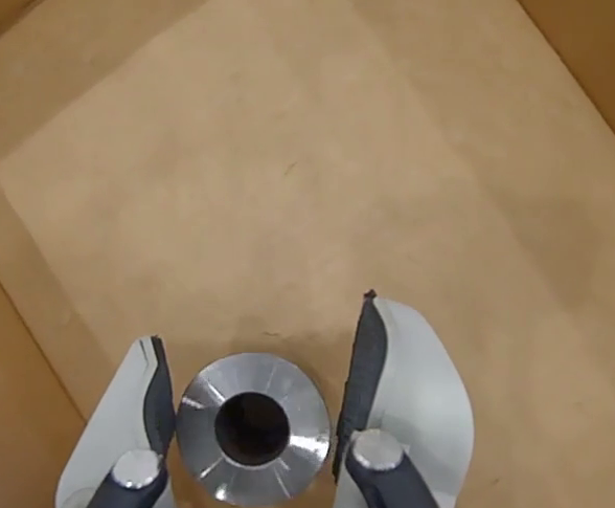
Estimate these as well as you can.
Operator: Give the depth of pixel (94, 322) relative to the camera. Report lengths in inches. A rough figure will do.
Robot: 7 in
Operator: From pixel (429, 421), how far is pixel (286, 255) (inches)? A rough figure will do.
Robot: 3 in
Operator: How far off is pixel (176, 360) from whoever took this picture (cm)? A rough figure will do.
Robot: 16 cm
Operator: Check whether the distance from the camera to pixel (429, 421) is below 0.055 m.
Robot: no
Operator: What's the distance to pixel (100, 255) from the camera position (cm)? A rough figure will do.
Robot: 17 cm
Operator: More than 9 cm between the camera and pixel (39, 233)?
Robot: yes
